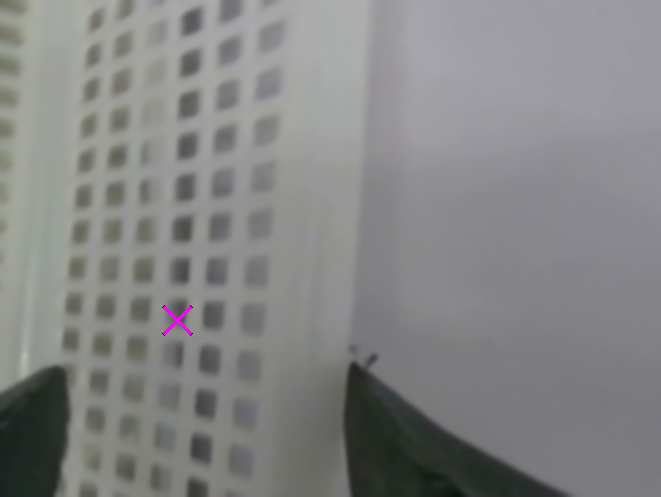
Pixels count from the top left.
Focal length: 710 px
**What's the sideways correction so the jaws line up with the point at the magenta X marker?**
left 0.007 meters

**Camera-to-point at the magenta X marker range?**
0.172 meters

